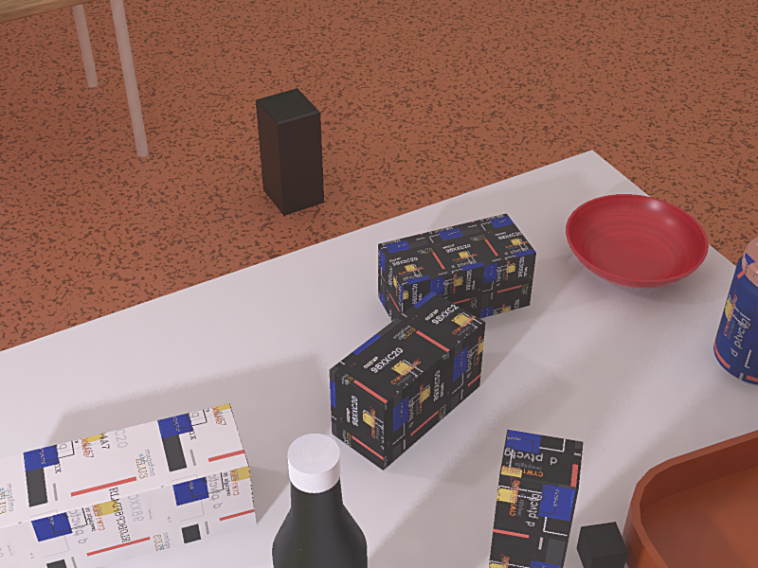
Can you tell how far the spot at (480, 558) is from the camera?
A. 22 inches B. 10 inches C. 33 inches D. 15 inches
C.

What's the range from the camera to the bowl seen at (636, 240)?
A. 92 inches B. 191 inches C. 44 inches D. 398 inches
C.

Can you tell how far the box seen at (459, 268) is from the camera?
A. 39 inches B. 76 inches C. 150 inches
A.

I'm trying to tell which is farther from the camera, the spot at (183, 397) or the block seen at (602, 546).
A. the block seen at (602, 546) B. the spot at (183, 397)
B.

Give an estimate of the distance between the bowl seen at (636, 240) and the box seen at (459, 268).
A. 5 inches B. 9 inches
B.

